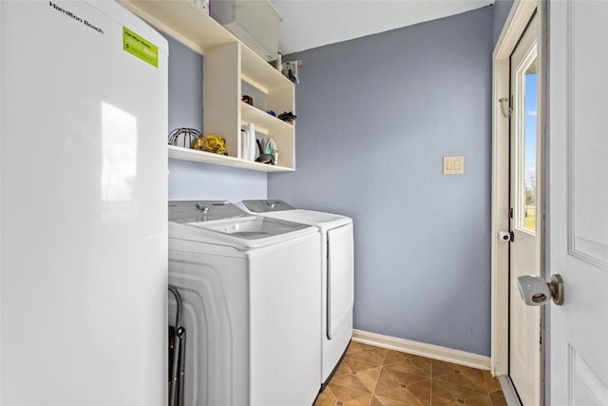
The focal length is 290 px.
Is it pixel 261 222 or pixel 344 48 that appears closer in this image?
pixel 261 222

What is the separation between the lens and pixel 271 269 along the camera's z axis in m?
1.13

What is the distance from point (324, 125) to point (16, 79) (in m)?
1.99

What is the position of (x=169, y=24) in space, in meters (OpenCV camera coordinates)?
(-0.74, -0.98, 1.58)

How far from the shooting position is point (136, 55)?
87 centimetres

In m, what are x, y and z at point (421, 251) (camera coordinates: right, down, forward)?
(0.85, 0.35, 2.09)

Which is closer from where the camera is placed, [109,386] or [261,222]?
[109,386]

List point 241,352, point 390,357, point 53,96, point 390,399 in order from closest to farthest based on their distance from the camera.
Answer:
point 53,96 → point 241,352 → point 390,399 → point 390,357

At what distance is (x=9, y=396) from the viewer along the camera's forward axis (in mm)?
615

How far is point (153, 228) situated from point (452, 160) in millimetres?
1882

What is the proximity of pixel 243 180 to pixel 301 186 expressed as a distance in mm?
505

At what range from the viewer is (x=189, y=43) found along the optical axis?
1757mm

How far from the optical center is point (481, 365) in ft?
6.36

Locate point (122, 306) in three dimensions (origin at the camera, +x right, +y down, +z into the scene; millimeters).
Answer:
(-531, 302, 841)

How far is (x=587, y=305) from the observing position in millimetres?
515

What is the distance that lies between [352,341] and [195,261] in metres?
1.65

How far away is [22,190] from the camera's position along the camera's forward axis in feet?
2.04

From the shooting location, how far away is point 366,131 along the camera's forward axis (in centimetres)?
225

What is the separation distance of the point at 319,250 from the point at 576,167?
1163mm

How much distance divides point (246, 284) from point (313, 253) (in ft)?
1.80

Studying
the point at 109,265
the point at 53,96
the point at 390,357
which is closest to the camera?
the point at 53,96

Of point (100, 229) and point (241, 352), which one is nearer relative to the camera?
point (100, 229)

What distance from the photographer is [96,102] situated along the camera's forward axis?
29.6 inches
